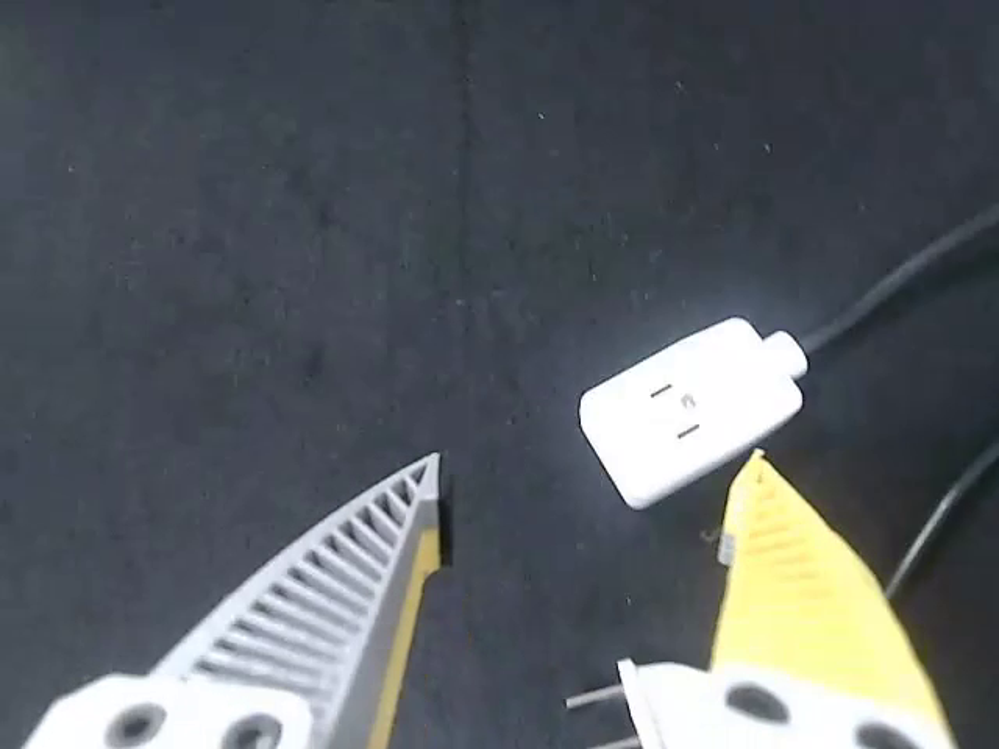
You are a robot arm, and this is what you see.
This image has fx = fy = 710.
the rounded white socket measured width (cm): 3
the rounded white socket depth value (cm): 18
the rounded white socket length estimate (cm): 6
